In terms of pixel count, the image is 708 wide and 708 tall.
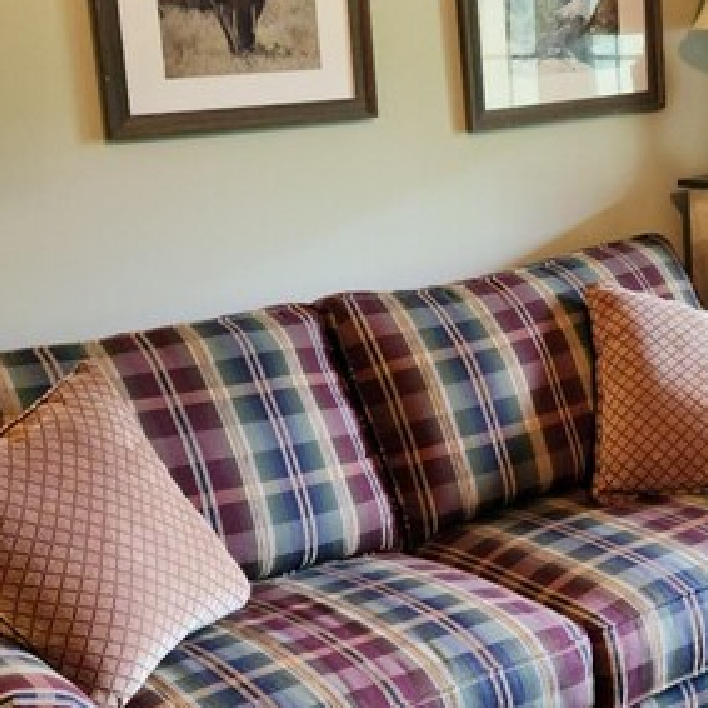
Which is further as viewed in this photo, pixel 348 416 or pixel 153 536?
pixel 348 416

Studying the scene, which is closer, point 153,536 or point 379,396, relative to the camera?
point 153,536

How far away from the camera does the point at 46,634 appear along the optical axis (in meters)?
1.95

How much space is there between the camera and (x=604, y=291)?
110 inches

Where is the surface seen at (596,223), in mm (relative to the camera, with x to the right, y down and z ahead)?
(577, -310, 3285)

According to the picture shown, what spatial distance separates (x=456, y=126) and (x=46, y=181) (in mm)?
908

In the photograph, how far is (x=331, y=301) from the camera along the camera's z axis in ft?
8.95

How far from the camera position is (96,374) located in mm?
2373

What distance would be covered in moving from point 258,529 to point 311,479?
0.45 feet

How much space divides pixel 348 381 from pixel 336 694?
84 cm

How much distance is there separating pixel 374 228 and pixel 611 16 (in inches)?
31.4

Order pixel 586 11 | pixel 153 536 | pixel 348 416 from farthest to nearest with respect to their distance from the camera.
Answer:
pixel 586 11, pixel 348 416, pixel 153 536

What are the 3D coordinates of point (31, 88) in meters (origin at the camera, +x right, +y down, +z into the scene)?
(-0.58, -0.48, 2.60)

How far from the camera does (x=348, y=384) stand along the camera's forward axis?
2686 millimetres

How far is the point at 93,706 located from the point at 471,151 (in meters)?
1.64

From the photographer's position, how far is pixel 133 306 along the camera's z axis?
2.75 m

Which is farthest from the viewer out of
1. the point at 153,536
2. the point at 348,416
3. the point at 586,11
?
the point at 586,11

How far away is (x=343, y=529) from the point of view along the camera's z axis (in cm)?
250

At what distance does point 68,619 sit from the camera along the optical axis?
1957 mm

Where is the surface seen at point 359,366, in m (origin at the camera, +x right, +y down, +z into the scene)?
(0.01, 0.02, 2.68)

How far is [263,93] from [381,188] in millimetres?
337

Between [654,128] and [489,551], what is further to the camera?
[654,128]

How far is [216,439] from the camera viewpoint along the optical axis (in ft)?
8.01
